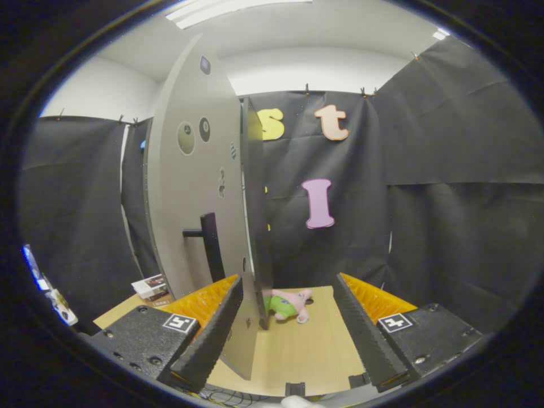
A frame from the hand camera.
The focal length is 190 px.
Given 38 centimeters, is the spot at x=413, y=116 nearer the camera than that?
No.
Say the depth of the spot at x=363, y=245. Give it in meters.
1.022 meters.
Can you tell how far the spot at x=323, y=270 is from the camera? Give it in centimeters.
106.7 centimeters.
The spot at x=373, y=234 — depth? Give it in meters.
1.005 meters.
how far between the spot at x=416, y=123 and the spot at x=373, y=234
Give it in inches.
30.8 inches.
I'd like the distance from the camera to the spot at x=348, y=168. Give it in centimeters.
101.3 centimeters.
